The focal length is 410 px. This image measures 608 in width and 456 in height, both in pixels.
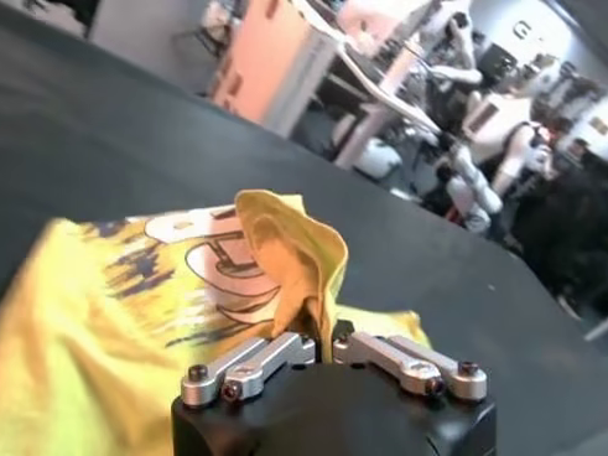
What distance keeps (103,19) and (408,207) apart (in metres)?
2.656

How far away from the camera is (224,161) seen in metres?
0.493

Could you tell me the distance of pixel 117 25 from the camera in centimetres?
261.5

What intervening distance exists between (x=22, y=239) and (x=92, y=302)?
0.068 metres

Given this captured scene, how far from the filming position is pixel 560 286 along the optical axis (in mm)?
2923

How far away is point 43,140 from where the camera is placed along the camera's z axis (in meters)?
0.349

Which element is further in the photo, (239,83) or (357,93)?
(357,93)

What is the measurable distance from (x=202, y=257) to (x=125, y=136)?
0.180 meters

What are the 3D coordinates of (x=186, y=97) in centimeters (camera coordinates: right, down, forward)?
(-16.1, -17.8, 55.6)

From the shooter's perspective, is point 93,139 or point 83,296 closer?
point 83,296

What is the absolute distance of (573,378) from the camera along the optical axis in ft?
1.988

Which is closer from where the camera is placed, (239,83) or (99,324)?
(99,324)

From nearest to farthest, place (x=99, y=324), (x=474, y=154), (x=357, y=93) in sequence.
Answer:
1. (x=99, y=324)
2. (x=474, y=154)
3. (x=357, y=93)

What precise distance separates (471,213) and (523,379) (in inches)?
71.62

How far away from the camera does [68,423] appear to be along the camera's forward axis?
20.2cm

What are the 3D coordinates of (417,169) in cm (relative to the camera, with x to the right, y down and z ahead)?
(116.1, -59.7, 414.4)

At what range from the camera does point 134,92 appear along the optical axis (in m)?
0.491

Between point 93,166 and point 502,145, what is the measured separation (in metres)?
2.031

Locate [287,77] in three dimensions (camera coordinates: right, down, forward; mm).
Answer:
(-47, -439, 1192)

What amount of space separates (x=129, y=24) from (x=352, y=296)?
299.2 cm

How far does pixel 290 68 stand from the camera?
117.6 cm

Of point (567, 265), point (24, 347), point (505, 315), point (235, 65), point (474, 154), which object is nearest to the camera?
point (24, 347)

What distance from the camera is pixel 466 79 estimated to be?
103.83 inches
